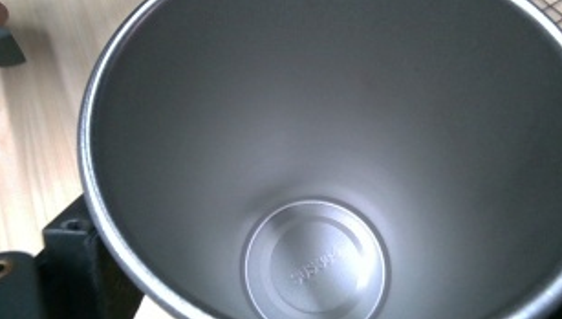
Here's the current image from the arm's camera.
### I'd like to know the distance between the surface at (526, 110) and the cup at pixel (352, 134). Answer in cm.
Best guess: 5.1 cm.

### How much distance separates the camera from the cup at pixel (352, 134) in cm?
Its depth is about 11.2 cm.

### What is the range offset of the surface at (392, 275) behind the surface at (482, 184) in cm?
The surface at (392, 275) is 3.9 cm farther back.

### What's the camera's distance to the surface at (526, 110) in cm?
About 6.5 cm from the camera.

